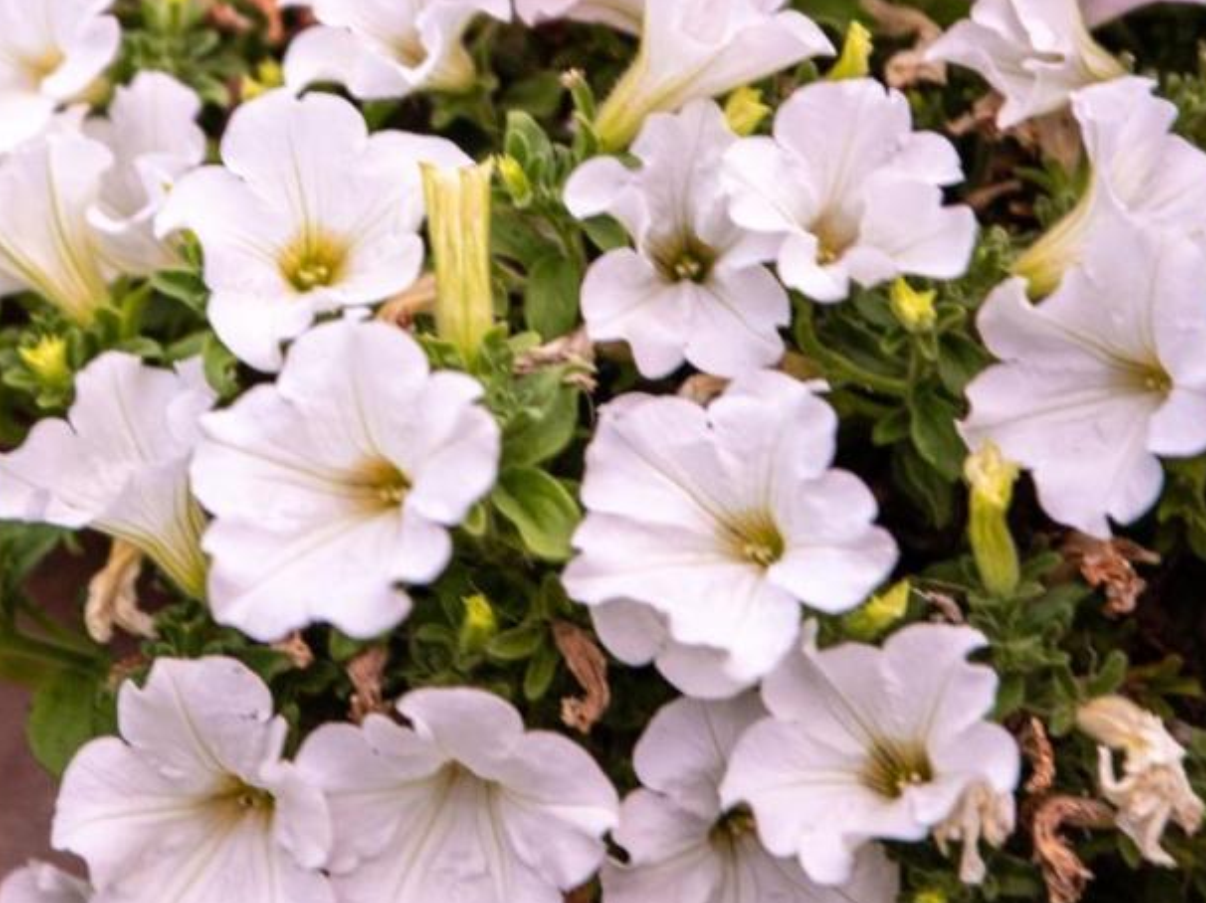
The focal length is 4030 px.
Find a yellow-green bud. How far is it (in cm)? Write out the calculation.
Position in the image: (460, 249)
Endpoints: (452, 168), (466, 349)
Apparent size = √((466 − 452)² + (349 − 168)²) = 182 px
Real size ≈ 3.5 cm
Distance = focal length × real size ÷ apparent size = 4030 × 3.5 ÷ 182 = 77.5 cm
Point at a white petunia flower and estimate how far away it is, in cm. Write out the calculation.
Position in the image: (725, 520)
Endpoints: (584, 478), (890, 565)
Apparent size = √((890 − 584)² + (565 − 478)²) = 318 px
Real size ≈ 6.0 cm
Distance = focal length × real size ÷ apparent size = 4030 × 6.0 ÷ 318 = 76.0 cm
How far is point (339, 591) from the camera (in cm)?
74.2
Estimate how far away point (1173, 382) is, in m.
0.757
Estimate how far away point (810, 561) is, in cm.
74.9
